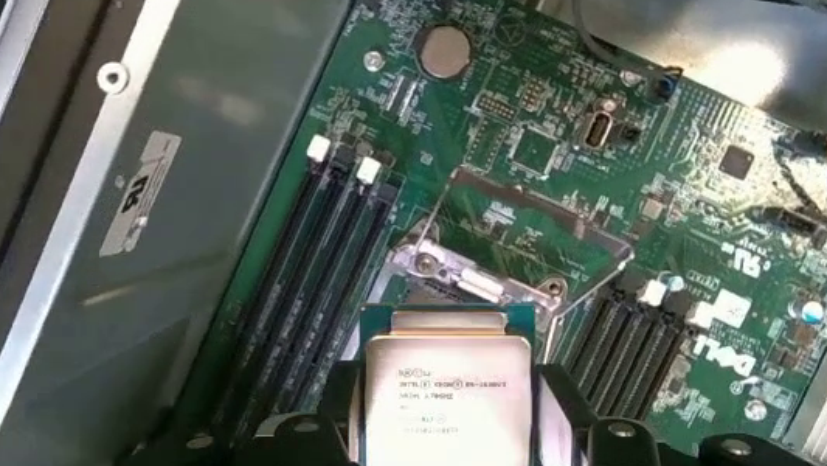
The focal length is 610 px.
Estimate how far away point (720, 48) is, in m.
0.25
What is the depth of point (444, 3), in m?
0.24
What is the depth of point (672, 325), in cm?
22.8
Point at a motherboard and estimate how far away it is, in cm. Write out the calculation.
Location: (470, 160)
Edge pixels: (278, 177), (802, 400)
Size in the image = sqrt((802 - 278)^2 + (400 - 177)^2) = 569 px
Real size: about 22.5 cm
Distance from the camera = focal length * real size / size in the image = 610 * 22.5 / 569 = 24.1 cm
